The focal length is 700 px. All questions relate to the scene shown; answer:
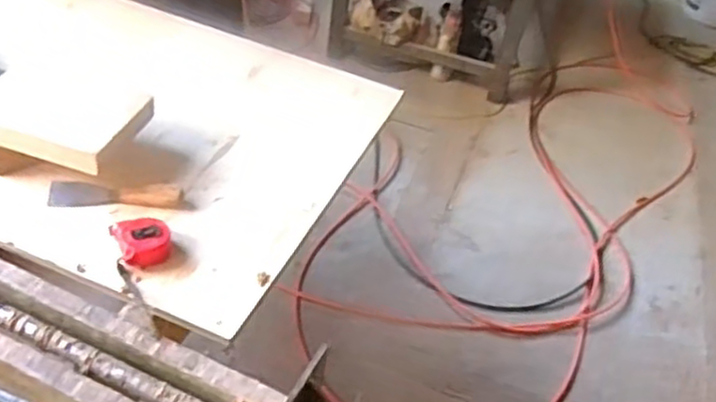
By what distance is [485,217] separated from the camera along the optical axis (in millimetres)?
2087

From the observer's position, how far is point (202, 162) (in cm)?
98.7

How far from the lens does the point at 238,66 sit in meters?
1.193

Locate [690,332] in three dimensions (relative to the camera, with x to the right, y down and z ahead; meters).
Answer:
(0.836, 0.330, 1.768)

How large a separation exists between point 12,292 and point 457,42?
6.631 feet

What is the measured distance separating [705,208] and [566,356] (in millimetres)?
760

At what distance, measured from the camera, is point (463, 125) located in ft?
7.914

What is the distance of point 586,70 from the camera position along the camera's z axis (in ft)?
8.590

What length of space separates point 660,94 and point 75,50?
2151 mm

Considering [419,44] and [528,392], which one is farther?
[419,44]

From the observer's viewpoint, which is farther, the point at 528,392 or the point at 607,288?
the point at 607,288

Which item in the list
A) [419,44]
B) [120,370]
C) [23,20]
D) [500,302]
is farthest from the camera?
[419,44]

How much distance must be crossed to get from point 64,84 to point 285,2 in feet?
6.197

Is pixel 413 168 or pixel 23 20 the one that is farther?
pixel 413 168

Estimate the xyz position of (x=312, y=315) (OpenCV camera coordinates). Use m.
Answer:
(-0.116, 0.290, 1.785)

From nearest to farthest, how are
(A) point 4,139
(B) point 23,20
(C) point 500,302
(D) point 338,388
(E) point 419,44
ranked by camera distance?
(A) point 4,139, (B) point 23,20, (D) point 338,388, (C) point 500,302, (E) point 419,44

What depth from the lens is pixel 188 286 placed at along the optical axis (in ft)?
2.705

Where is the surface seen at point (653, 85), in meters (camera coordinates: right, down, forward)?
(1.120, -0.440, 2.662)

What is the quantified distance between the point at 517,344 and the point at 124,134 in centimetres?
118.1

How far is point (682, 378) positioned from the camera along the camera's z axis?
5.504 ft

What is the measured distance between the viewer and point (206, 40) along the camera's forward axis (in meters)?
1.249

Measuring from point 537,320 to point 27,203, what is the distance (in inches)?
51.08

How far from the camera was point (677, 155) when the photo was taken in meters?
2.293
